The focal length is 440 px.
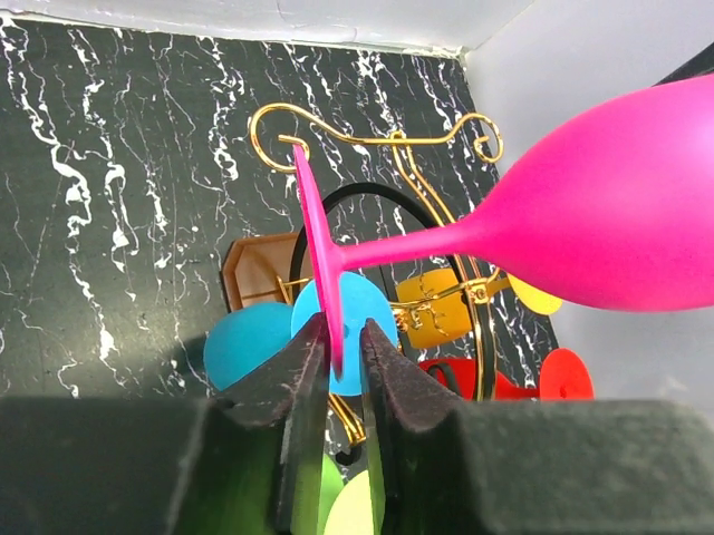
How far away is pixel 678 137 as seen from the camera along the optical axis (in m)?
0.118

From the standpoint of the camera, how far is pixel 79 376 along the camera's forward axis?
412 millimetres

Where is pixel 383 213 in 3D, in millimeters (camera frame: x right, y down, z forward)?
(52, -86, 665)

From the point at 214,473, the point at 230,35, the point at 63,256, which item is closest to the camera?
the point at 214,473

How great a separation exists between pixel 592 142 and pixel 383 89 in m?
0.659

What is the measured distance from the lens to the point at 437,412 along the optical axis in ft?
0.233

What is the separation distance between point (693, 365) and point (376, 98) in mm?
664

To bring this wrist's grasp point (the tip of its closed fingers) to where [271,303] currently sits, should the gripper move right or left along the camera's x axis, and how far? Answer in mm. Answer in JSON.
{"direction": "left", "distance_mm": 61}

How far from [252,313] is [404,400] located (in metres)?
0.275

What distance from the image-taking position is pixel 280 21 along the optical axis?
24.38 inches

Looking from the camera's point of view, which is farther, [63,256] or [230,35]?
[230,35]

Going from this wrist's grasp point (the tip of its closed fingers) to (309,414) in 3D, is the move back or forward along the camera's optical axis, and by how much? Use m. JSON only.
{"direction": "back", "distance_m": 0.064}

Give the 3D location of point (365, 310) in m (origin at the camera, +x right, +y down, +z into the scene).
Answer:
(0.010, 0.025, 0.276)

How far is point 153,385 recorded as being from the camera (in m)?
0.445

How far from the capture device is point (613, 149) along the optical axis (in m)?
0.124

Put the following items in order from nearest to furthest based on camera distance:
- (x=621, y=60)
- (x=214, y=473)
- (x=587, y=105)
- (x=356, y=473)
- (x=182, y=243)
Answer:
(x=214, y=473)
(x=182, y=243)
(x=356, y=473)
(x=621, y=60)
(x=587, y=105)

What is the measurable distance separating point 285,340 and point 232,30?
48.4 centimetres

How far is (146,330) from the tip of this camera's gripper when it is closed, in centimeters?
37.1

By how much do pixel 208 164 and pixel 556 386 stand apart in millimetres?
447

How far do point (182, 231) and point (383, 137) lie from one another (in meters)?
0.363

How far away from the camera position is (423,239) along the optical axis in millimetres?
140

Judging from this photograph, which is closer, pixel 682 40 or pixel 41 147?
pixel 41 147

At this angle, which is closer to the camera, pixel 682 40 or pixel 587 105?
pixel 682 40

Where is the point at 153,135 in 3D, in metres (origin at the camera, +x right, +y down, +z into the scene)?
(-0.227, -0.157, 0.504)

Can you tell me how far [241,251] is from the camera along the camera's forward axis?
519 millimetres

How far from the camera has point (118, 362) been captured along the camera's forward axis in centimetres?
43.2

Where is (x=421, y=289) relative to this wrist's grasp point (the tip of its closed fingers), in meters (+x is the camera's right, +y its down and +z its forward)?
(0.059, -0.004, 0.200)
